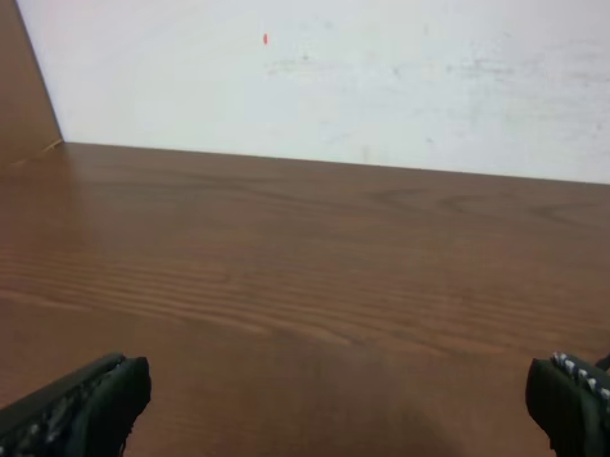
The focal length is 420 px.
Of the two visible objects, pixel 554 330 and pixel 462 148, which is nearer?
pixel 554 330

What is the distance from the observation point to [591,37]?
46.9cm

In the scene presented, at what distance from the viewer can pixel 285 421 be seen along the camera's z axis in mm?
266

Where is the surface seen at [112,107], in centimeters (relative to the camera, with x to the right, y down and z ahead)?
(-29.0, -18.4, 65.9)

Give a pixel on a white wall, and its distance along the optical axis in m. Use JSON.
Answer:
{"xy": [443, 76], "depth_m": 0.529}

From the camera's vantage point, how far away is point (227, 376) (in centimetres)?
29.8

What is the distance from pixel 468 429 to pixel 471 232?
0.244 metres

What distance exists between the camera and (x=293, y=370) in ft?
0.984

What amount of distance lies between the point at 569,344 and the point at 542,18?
1.269ft

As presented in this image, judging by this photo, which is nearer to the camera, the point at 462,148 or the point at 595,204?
the point at 595,204

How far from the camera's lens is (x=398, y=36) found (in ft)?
1.701

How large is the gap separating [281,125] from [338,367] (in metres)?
0.406

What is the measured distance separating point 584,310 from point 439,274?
0.127 meters

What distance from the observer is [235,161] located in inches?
24.78

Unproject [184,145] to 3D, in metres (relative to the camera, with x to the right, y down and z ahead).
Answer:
(-0.186, -0.129, 0.667)

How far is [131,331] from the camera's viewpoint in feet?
1.113

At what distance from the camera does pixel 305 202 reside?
0.515 meters

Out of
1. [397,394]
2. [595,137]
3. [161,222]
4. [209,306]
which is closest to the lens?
[397,394]
